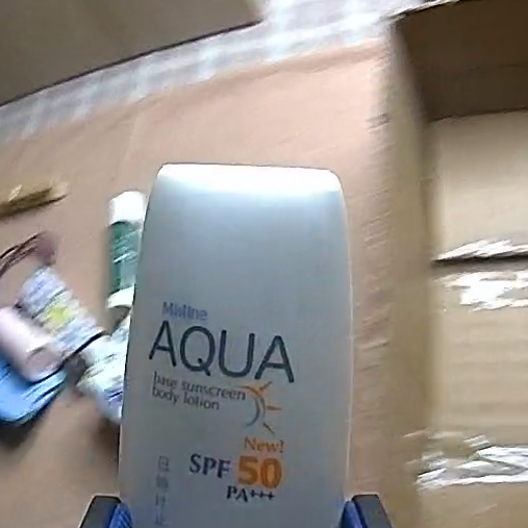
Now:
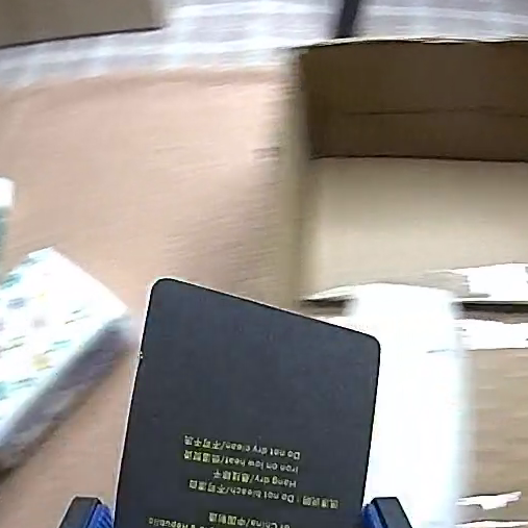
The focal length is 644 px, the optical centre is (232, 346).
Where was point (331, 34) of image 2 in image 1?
[423, 0]
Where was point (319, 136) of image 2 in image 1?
[429, 102]
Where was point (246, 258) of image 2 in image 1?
[376, 230]
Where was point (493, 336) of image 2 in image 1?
out of view
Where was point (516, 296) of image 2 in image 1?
out of view
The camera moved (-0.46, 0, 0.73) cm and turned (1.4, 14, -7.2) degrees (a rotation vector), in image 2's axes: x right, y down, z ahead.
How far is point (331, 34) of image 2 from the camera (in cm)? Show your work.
Same point in image 1: (423, 0)
Lens distortion: too large to triangulate
Estimated depth ≈ 33.8 cm
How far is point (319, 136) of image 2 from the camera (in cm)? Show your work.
Same point in image 1: (429, 102)
Lens distortion: too large to triangulate
Estimated depth ≈ 27.3 cm
